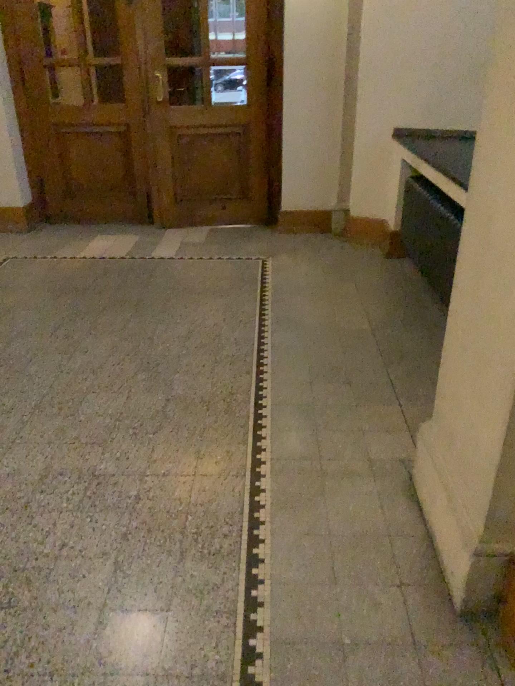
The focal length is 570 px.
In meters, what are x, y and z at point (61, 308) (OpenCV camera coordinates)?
(-1.28, -0.18, 3.75)

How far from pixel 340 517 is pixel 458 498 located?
0.50m

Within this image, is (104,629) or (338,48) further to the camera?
(338,48)

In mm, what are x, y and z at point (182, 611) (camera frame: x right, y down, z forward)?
(-219, 815, 1678)

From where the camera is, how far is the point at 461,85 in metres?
4.11

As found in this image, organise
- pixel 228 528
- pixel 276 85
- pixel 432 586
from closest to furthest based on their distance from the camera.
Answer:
pixel 432 586 < pixel 228 528 < pixel 276 85

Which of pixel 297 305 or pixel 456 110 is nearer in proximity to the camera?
pixel 297 305

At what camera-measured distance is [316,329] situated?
340 centimetres

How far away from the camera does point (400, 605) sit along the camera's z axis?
5.54 feet

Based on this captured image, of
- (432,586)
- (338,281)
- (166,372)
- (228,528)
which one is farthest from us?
(338,281)

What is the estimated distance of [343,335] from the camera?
333 centimetres

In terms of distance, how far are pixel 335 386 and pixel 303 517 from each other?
92cm

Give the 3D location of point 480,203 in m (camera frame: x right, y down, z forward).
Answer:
(0.62, -0.37, 1.58)

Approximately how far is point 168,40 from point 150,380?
130 inches

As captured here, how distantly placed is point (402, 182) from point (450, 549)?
2.85 meters

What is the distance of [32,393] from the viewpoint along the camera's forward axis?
9.13ft

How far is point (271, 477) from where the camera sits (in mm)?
2221

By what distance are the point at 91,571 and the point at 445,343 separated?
1330 millimetres

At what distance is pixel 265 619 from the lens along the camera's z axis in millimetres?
1655

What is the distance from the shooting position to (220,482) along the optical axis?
219 centimetres

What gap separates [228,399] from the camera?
2727mm

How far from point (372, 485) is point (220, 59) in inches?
162

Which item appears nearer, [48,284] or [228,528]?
[228,528]
